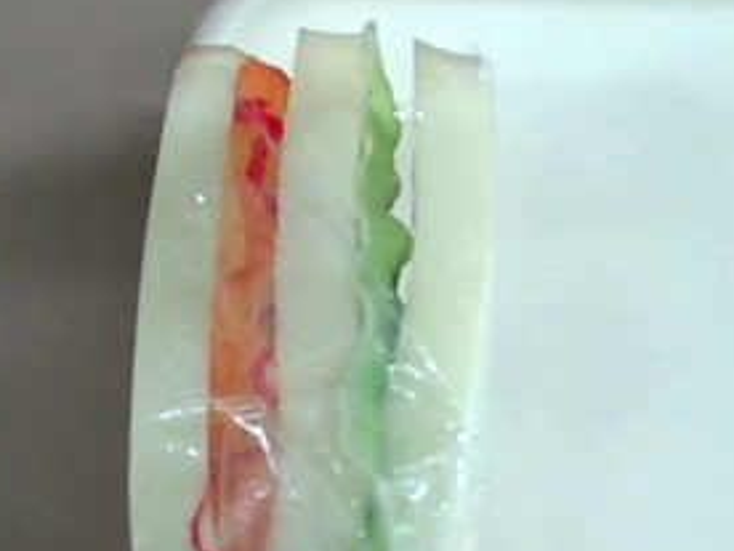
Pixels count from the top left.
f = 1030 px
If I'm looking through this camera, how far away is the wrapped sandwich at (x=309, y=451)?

11.6 cm

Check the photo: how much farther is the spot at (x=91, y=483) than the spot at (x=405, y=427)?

16.3 cm

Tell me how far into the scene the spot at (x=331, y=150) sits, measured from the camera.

13.2 cm

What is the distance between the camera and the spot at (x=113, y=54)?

25.9 cm

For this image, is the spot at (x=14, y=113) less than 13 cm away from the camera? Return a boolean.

False

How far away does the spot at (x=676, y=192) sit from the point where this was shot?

26.6 cm

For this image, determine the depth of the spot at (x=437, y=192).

13.2 cm

